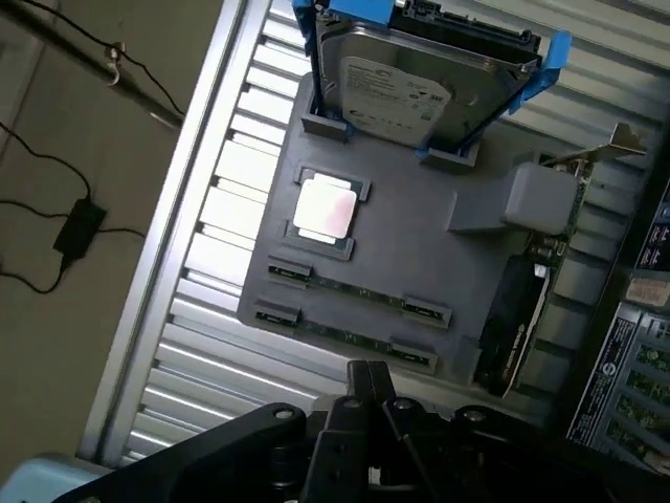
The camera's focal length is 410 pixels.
Operator: How distant is the grey holder tray at pixel (x=419, y=262) from the processor chip at pixel (x=327, y=208)? [millimetres] Leave out the unit.
Robot: 84
Operator: How far does the processor chip at pixel (x=327, y=208) lie from the point of view of this shot? [millimetres] Leave out the unit.
Robot: 310
Operator: Estimate, in the real 3D scene, the distance from the tall green expansion card at pixel (x=529, y=304) to the floor at pixel (x=84, y=356). [millimetres] Leave out the unit.
Robot: 1309
Operator: For this image, is the grey holder tray at pixel (x=419, y=262) less than 520 millimeters away from the camera?
Robot: Yes
Operator: How far off is the silver hard drive at pixel (x=403, y=89) from whoever took this picture? [millimetres] Leave out the unit.
Robot: 218
Operator: From this vantage point, how far off is the tall green expansion card at pixel (x=529, y=304)? [millimetres] Leave out the unit.
Robot: 254
